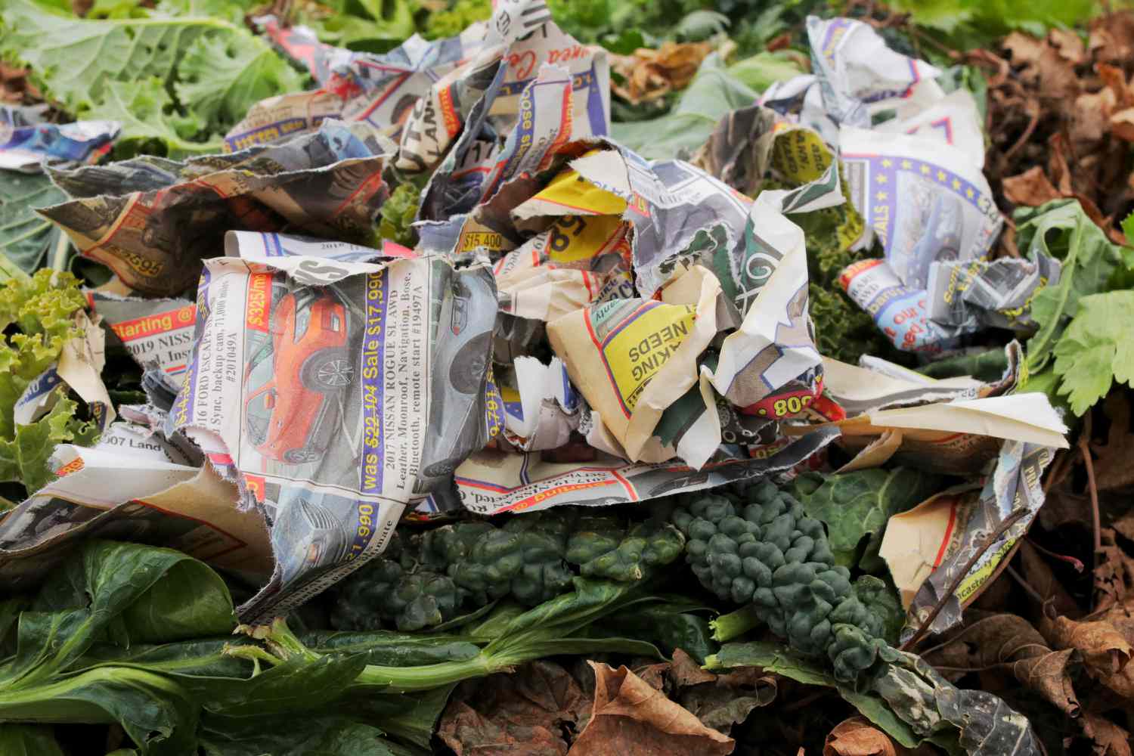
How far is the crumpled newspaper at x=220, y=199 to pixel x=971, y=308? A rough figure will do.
Roughly 21 cm.

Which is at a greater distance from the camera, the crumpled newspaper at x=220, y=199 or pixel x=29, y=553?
I'd go with the crumpled newspaper at x=220, y=199.

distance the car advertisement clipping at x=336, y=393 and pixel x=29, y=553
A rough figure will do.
About 8 cm apart.

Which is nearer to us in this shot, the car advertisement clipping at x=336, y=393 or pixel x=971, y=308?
The nearer one is the car advertisement clipping at x=336, y=393.

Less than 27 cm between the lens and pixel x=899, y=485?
No

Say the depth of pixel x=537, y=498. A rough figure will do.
About 33 cm.

